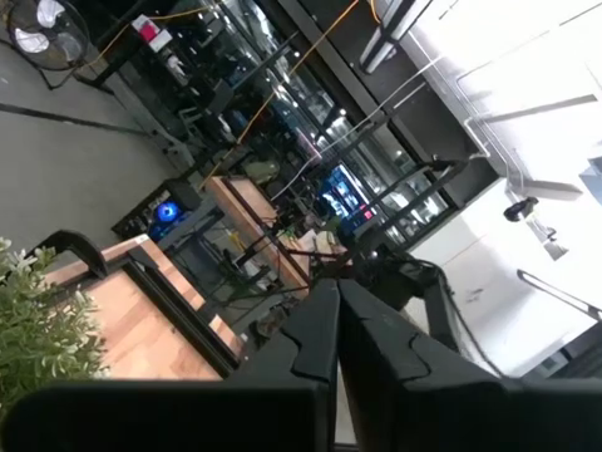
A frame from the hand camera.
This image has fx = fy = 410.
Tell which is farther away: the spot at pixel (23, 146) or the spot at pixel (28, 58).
The spot at pixel (28, 58).
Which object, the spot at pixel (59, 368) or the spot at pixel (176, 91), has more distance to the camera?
The spot at pixel (176, 91).
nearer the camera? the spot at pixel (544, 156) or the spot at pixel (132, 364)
The spot at pixel (132, 364).
